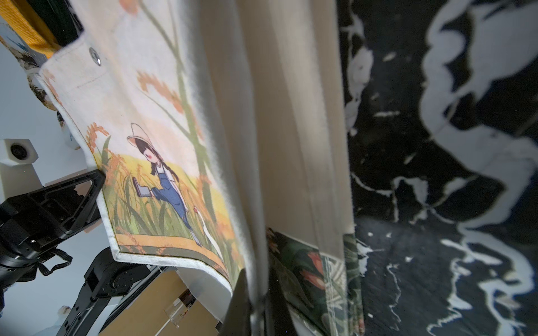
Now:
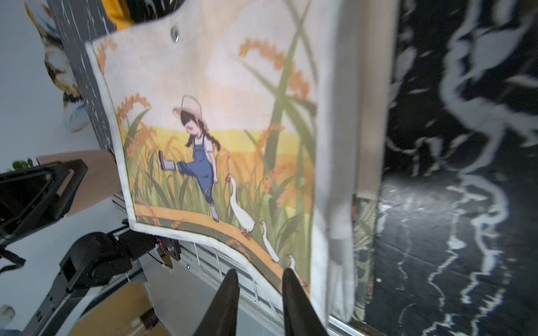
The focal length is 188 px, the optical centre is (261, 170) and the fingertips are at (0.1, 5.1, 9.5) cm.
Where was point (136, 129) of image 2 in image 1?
[107, 157]
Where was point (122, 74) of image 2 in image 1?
[74, 105]
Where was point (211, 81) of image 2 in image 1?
[140, 113]
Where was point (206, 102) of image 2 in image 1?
[149, 133]
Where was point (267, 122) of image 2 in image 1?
[197, 170]
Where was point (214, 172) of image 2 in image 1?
[183, 201]
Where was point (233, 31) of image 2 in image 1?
[124, 60]
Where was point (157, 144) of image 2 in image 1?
[129, 171]
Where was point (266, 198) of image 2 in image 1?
[226, 238]
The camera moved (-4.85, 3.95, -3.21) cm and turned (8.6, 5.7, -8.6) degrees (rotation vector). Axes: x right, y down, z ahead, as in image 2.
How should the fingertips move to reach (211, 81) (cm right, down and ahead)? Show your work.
Same point in image 1: (140, 113)
Lens distortion: small
With the camera's turn undone = (140, 113) rotated by (-8.6, -5.7, 8.6) degrees = (126, 121)
Shift in x = 126 - 211 = -85 px
Pixels from centre = 126 - 261 = -135 px
Depth = (focal length * move right - pixels from centre * move ahead) / shift = (188 * (-4.85) - (-135) * (-3.21)) / (-85) = (-911.8 - 433.35) / (-85) = -1345.15 / (-85) = 15.8 cm
Right of the camera: about -4.2 cm
Down from the camera: about -6.9 cm
Offset = (right, down, depth) - fingertips = (-4.2, -6.9, 15.8) - (0.1, 5.1, 9.5) = (-4.3, -12.0, 6.3) cm
Would closing now pinch that exact spot? no
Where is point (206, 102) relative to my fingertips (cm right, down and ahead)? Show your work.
Same point in image 1: (149, 133)
Lens distortion: small
With the camera's turn undone = (149, 133) rotated by (-8.6, -5.7, 8.6) degrees = (131, 142)
Shift in x = 131 - 206 = -75 px
Pixels from centre = 131 - 261 = -130 px
Depth = (focal length * move right - pixels from centre * move ahead) / shift = (188 * (-4.85) - (-130) * (-3.21)) / (-75) = (-911.8 - 417.3) / (-75) = -1329.1 / (-75) = 17.7 cm
Right of the camera: about -5.1 cm
Down from the camera: about -6.0 cm
Offset = (right, down, depth) - fingertips = (-5.1, -6.0, 17.7) - (0.1, 5.1, 9.5) = (-5.2, -11.1, 8.2) cm
Would closing now pinch that exact spot? no
